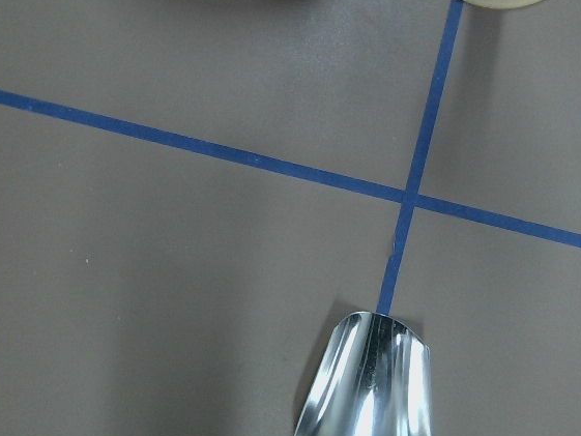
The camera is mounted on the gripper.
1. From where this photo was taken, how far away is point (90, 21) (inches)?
roughly 14.2 inches
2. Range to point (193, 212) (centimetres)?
roughly 35.5 centimetres
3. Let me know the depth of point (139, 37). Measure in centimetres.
roughly 36.0 centimetres
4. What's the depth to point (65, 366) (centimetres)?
roughly 34.8 centimetres
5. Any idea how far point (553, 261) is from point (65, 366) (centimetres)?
roughly 36.9 centimetres
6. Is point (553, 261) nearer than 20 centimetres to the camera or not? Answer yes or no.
no
